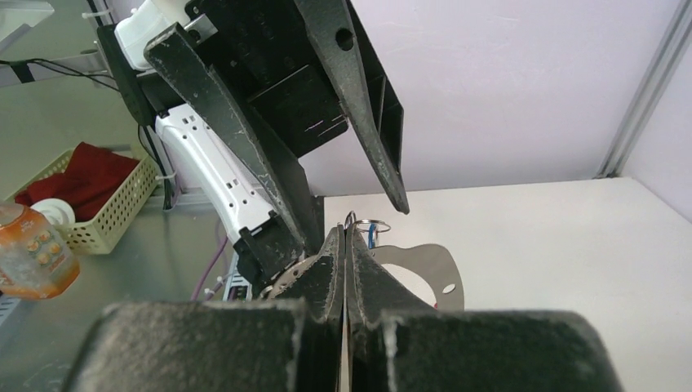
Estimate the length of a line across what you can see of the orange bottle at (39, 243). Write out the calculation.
Real span: about 13.5 cm
Endpoints: (39, 213), (39, 298)
Span in pixels = 298 - 213 = 85 px
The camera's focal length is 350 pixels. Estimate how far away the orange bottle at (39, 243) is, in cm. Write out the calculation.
Distance from the camera = focal length * real span / span in pixels = 350 * 13.5 / 85 = 55.6 cm
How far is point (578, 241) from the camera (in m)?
0.64
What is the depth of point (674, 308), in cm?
52.6
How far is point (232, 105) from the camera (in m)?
0.16
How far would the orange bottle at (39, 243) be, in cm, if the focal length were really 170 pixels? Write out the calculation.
Distance from the camera = focal length * real span / span in pixels = 170 * 13.5 / 85 = 27.0 cm
